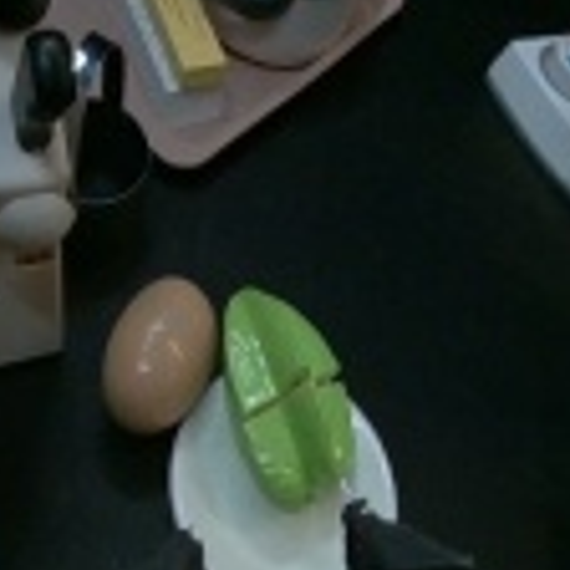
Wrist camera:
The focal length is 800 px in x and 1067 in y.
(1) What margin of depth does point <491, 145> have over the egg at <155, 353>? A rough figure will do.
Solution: 18 cm.
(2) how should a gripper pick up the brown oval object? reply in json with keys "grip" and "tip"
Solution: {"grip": "gentle, across the narrower sides", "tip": "don't squeeze hard, the surface is smooth and it could roll or slip"}
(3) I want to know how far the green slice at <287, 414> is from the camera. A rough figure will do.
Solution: 35 cm.
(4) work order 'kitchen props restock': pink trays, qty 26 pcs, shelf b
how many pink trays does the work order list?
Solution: the work order lists 26 pcs of pink trays.
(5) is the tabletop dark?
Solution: yes, it's black
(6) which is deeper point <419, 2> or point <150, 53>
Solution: Point <419, 2>.
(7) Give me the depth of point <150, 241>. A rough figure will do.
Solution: 43 cm.
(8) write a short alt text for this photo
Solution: a toy-like green vegetable piece on a white plate beside a brown egg on a dark table.
